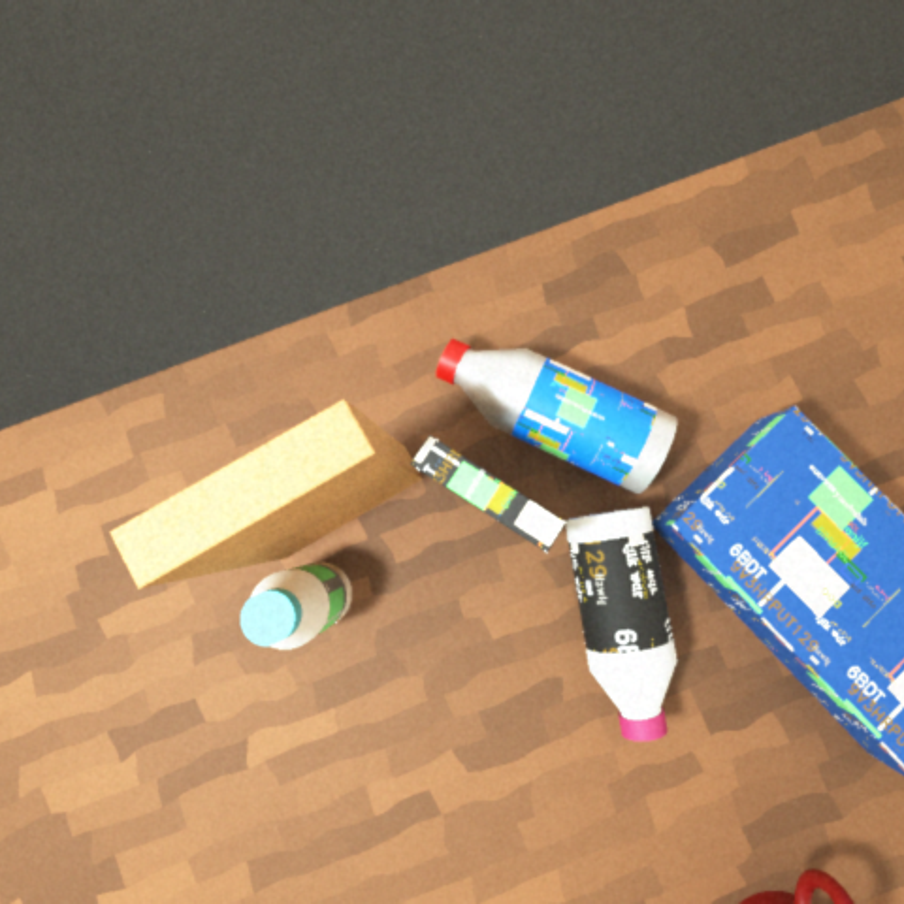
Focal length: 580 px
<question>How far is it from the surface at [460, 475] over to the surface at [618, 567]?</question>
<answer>approx. 12.7 cm</answer>
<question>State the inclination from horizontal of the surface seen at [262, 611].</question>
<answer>approx. 0°</answer>
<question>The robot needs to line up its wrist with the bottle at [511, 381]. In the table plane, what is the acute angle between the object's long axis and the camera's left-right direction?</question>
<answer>approx. 26°</answer>
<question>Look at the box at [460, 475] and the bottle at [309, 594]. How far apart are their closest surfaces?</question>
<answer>approx. 9.4 cm</answer>
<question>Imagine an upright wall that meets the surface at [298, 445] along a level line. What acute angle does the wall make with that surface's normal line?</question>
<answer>approx. 0°</answer>
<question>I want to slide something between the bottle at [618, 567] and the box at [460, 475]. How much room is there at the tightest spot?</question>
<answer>approx. 1.0 cm</answer>
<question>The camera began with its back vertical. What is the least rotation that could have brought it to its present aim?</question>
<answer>approx. 83°</answer>
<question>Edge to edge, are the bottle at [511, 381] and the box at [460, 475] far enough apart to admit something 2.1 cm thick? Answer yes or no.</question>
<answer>yes</answer>
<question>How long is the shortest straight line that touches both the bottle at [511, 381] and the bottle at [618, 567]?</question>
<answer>approx. 1.0 cm</answer>
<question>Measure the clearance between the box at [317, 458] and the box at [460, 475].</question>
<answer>approx. 0.7 cm</answer>
